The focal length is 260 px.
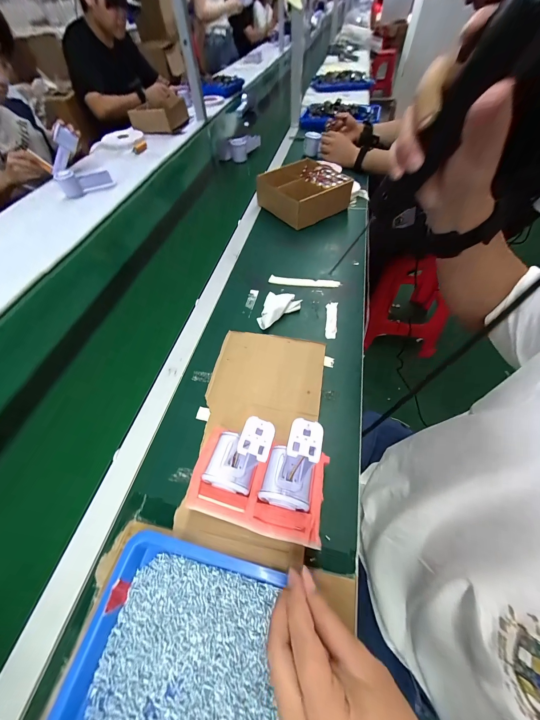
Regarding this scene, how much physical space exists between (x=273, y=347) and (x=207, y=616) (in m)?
0.354

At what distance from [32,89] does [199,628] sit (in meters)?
2.491

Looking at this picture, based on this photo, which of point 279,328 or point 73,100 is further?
point 73,100

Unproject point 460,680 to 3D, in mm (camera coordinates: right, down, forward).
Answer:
(194, 326, 268)

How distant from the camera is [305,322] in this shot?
506 mm

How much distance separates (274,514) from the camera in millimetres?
288

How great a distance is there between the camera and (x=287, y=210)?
0.702 metres

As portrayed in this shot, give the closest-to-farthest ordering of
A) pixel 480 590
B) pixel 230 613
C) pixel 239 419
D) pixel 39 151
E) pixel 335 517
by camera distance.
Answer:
pixel 480 590 < pixel 230 613 < pixel 335 517 < pixel 239 419 < pixel 39 151

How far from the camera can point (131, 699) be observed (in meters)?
0.244

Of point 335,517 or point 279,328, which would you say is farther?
point 279,328

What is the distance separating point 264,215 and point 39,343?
42.94 inches

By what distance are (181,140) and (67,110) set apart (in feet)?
2.775

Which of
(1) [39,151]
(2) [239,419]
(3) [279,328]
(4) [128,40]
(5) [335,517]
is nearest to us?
(5) [335,517]

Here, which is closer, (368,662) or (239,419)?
(368,662)

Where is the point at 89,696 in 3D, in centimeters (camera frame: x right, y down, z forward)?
(-16.9, 31.5, 24.7)

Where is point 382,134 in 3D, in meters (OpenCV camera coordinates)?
(0.418, -0.838, 0.979)

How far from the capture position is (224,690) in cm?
24.1

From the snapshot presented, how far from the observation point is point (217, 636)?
26.2 centimetres

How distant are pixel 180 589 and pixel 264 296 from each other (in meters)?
0.509

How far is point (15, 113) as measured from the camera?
2.955 feet

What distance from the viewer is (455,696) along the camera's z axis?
270 mm

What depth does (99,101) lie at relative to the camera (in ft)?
4.478

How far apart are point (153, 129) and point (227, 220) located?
0.608 metres
